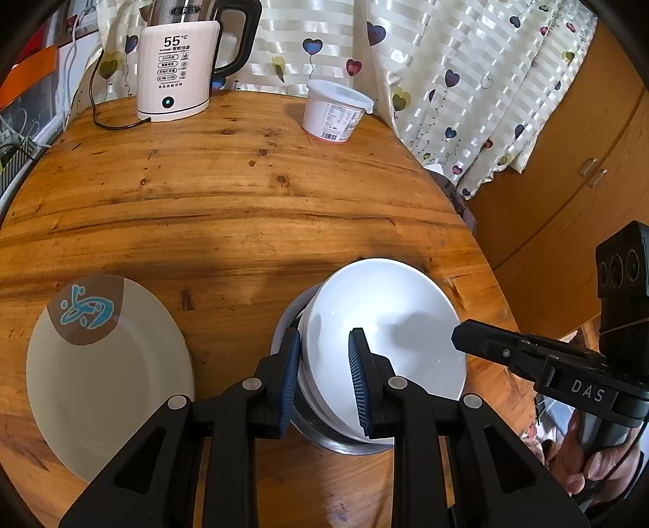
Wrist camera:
- Which of the white bowl at pixel [385, 325] and the counter at pixel [243, 203] is the camera farther from?
- the counter
- quick q: the spot at pixel [357, 107] farther from cam than the spot at pixel [428, 122]? Return a boolean.
- false
- how far the counter at pixel [243, 203] from the white bowl at pixel [385, 325]
- 19.2 centimetres
- Could you estimate how far the spot at pixel [394, 398] is from the camera?
- 7.2 centimetres
- distance the spot at pixel [394, 398] and the spot at pixel [182, 331]
- 16.2 centimetres
- What distance is the spot at pixel [407, 115] from the camera at?
- 59.3 centimetres
- For this image, determine the depth of the spot at pixel [333, 400].
- 11.4 centimetres
